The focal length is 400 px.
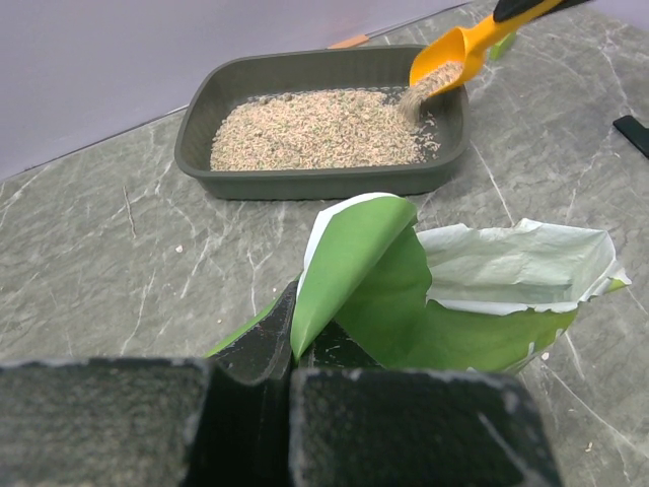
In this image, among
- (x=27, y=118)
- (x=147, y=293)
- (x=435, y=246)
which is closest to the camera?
(x=435, y=246)

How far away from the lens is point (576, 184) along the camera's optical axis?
458 millimetres

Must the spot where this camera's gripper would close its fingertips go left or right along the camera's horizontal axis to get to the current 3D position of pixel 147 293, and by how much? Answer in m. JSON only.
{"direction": "left", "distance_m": 0.189}

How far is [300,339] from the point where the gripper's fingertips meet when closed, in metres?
0.059

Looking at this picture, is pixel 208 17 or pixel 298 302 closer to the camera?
pixel 298 302

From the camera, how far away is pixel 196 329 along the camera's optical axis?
40.6 centimetres

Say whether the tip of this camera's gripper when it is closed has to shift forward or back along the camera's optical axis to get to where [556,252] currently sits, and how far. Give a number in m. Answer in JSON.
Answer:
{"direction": "forward", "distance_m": 0.034}

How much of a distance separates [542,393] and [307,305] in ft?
1.048

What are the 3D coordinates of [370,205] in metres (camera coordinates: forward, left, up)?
(0.106, -0.013, 0.011)

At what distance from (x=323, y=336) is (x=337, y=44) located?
2.427 feet

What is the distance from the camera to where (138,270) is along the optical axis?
46.0 centimetres

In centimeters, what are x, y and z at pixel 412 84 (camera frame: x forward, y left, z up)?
(52.2, -11.8, 21.3)

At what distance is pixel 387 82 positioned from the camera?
596mm

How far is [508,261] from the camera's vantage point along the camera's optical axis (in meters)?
0.182

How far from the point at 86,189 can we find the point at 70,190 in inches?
0.99

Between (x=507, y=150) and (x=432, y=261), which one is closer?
(x=432, y=261)

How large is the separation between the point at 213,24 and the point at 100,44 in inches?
6.53

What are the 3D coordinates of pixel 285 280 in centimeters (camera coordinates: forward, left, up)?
(42.7, 4.0, -3.7)

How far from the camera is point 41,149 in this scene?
619 millimetres

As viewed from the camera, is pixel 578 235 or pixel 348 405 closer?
pixel 348 405

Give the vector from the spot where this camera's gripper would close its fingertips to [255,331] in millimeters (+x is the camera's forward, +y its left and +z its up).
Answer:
(-53, 11, -3)

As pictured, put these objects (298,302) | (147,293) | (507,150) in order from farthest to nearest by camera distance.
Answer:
(507,150) → (147,293) → (298,302)

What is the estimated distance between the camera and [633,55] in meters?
0.589

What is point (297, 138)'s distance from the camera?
0.542m

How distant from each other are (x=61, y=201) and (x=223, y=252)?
10.75 inches

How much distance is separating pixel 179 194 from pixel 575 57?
2.049 ft

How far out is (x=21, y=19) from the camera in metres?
0.505
